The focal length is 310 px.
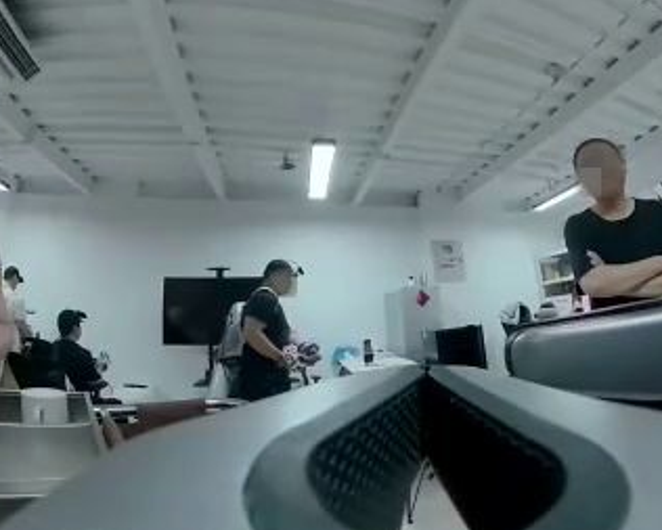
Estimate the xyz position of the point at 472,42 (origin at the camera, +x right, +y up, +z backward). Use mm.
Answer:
(920, 1542, -1694)

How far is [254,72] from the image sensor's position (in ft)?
7.085

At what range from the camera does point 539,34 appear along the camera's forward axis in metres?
1.513

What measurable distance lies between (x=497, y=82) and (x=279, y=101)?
1828 mm

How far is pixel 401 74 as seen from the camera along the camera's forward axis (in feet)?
6.939

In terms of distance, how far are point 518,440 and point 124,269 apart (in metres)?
4.337

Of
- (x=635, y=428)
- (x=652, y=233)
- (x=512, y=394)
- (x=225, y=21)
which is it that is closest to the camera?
(x=635, y=428)

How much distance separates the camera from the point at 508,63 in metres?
1.824

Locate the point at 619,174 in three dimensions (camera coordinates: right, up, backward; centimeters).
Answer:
(86.3, 24.9, -67.4)

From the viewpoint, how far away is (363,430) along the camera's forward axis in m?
0.081

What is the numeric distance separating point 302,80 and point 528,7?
1.746 m

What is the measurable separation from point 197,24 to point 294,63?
72.8cm

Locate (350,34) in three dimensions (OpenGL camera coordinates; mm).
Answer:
(60, 1537, -1800)

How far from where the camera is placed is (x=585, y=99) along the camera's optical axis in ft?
6.322

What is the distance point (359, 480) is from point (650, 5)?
2968 millimetres

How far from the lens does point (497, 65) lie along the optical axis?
1859 millimetres

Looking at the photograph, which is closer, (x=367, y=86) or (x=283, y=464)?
(x=283, y=464)

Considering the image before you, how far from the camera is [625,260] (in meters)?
0.683

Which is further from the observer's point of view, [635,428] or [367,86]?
[367,86]

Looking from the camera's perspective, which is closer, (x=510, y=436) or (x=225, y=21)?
(x=510, y=436)

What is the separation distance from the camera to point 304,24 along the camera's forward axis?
5.714 feet

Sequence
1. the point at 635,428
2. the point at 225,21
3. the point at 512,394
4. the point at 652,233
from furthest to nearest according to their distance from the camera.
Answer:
1. the point at 225,21
2. the point at 652,233
3. the point at 512,394
4. the point at 635,428
